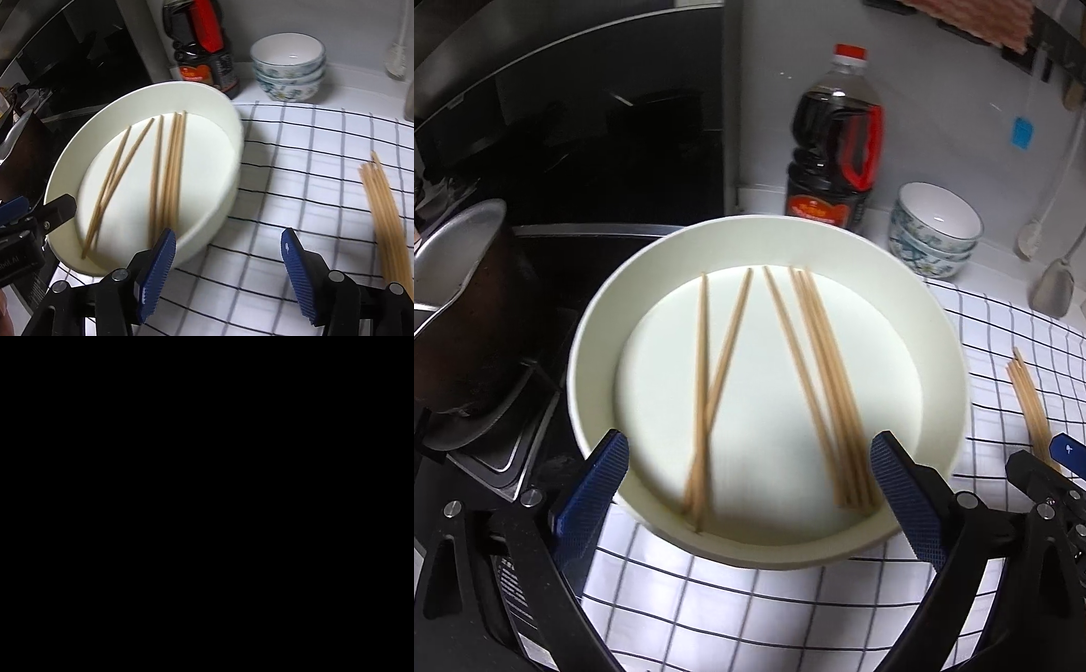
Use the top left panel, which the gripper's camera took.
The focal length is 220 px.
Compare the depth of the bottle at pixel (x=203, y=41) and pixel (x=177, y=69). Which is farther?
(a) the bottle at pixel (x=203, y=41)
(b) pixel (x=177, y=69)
(b)

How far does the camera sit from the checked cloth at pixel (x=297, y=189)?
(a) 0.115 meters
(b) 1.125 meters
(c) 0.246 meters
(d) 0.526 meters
(c)

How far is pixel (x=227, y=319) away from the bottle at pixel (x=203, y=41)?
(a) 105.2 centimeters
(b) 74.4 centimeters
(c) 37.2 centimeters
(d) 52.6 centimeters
(c)

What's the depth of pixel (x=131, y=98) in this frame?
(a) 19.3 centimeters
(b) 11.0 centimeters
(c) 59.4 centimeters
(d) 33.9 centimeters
(d)

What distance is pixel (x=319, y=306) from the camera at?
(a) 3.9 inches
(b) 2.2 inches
(b)

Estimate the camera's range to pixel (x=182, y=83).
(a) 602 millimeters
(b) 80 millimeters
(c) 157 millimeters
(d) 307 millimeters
(d)

